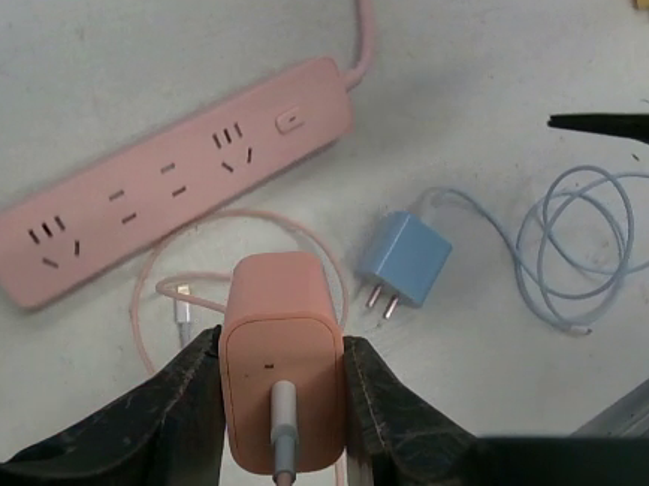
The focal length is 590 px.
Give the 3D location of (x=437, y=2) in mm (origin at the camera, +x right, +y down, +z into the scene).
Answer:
(74, -157, 396)

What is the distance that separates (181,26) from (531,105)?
0.239 metres

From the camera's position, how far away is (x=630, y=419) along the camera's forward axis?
16.84 inches

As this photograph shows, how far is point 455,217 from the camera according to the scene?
385mm

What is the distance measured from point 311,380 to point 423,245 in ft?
0.732

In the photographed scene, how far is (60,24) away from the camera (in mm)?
310

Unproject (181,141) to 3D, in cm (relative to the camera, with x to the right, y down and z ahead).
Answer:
(-7.0, -5.0, 29.0)

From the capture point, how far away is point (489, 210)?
1.296 ft

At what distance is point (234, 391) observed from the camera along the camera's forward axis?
0.425ft

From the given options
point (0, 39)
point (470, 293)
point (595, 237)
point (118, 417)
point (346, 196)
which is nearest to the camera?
point (118, 417)

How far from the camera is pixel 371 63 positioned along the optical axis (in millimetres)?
374

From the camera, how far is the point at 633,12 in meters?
0.459

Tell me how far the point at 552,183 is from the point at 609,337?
0.390 feet

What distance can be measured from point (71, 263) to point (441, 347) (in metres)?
0.226

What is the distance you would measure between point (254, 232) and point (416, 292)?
0.099m

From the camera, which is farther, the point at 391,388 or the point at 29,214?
the point at 29,214

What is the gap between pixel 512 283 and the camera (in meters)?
0.397

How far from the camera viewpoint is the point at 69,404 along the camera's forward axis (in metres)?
0.291

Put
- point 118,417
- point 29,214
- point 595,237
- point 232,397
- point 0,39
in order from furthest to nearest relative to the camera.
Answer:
point 595,237 > point 0,39 > point 29,214 > point 232,397 > point 118,417

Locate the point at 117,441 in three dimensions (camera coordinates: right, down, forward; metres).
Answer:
(-0.028, 0.027, 0.078)

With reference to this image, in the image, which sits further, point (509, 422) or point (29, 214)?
point (509, 422)

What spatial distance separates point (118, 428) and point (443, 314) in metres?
0.310

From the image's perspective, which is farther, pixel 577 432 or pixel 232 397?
pixel 577 432
